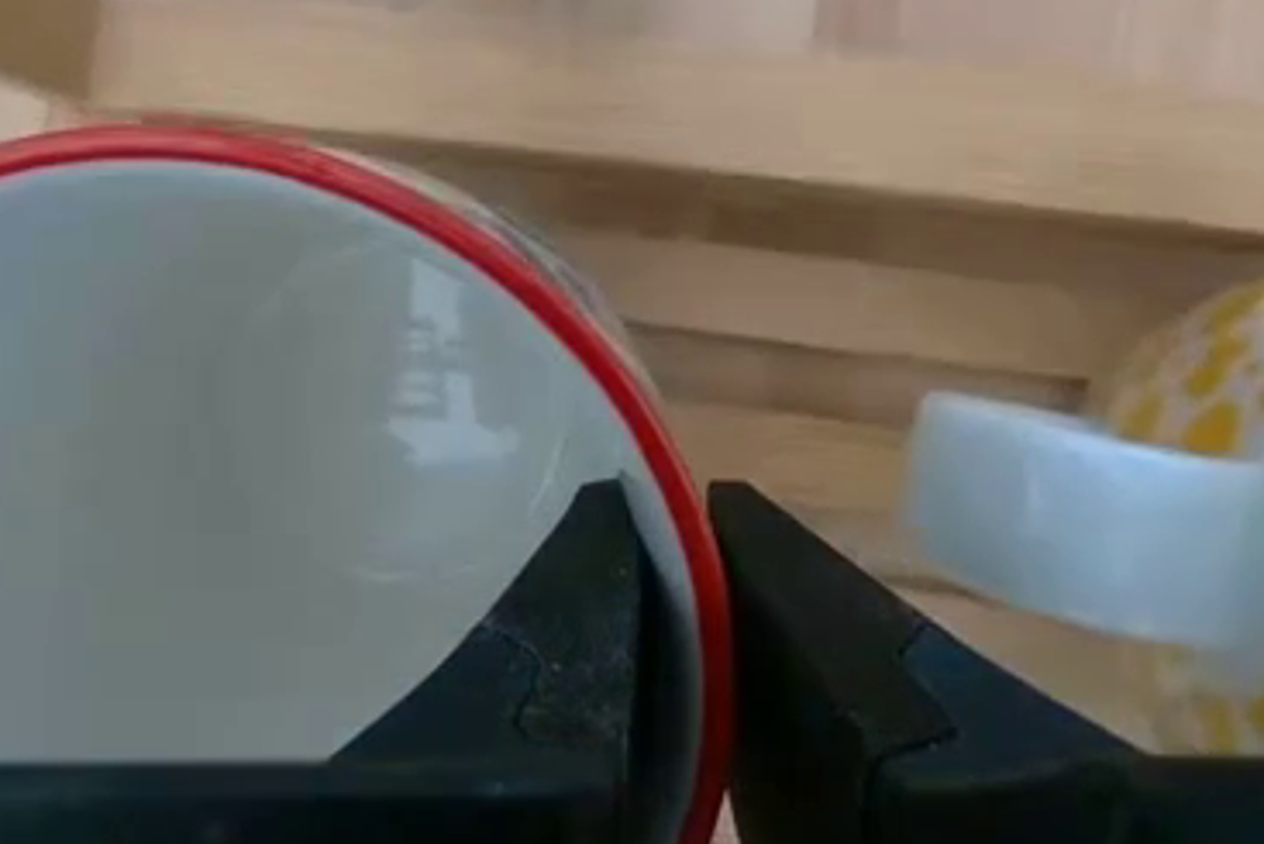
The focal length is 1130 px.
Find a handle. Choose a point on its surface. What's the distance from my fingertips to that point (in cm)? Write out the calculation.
Where the fingertips would meet: at (685, 525), depth ≈ 10.9 cm
Handle: at (1121, 535), depth ≈ 9.3 cm
Forward = object depth − fingertip depth = 9.3 − 10.9 = -1.6 cm
Right of the fingertips ≈ 3.5 cm
Down from the fingertips ≈ -0.2 cm
Straight-line distance = √(forward² + right² + down²) = √((-1.6)² + 3.5² + (-0.2)²) = 3.9 cm
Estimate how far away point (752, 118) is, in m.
0.164
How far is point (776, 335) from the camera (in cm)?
18.8
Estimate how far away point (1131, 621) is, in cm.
9.3
